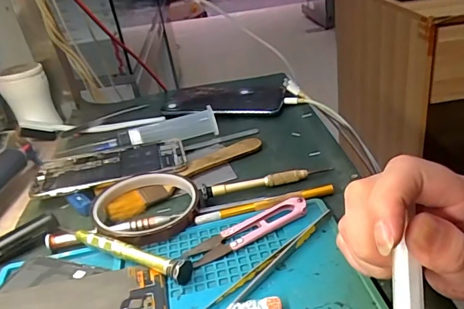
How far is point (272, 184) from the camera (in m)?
0.362
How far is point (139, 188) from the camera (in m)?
0.343
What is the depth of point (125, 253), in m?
0.295
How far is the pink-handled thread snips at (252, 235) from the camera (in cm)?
31.3
